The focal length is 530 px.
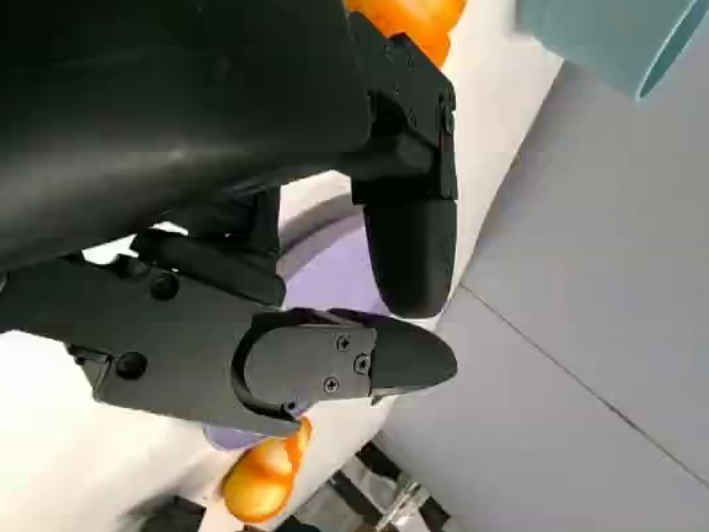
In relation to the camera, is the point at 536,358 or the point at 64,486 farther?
the point at 536,358

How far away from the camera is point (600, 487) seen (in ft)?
1.936

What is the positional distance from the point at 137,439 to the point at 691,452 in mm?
514

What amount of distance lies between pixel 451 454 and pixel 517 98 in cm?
51.1

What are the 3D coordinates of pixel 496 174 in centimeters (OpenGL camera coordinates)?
(14.2, 9.2, -52.2)

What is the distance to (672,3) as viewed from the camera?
259 millimetres

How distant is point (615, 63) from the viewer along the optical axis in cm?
28.9

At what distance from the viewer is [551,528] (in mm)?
661

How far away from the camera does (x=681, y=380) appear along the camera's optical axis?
0.491 m

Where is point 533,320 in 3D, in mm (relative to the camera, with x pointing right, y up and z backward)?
(202, -62, -581)

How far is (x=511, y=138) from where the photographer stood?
49.2cm

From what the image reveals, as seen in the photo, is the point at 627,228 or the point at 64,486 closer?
the point at 64,486

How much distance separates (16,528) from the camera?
273 mm

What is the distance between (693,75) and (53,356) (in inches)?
18.90

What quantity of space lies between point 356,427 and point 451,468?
0.153 meters

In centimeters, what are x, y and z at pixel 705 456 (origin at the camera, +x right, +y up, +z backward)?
(35.0, -19.1, -49.7)

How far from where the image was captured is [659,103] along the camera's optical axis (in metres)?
0.433

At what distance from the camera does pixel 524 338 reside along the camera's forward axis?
0.596 metres

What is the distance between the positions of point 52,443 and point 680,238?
49.2 cm

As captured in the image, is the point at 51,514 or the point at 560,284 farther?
the point at 560,284

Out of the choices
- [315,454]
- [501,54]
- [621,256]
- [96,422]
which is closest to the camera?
[96,422]

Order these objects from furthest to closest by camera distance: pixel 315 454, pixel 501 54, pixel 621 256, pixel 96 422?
pixel 315 454
pixel 621 256
pixel 501 54
pixel 96 422

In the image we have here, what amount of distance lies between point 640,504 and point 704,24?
0.488 meters
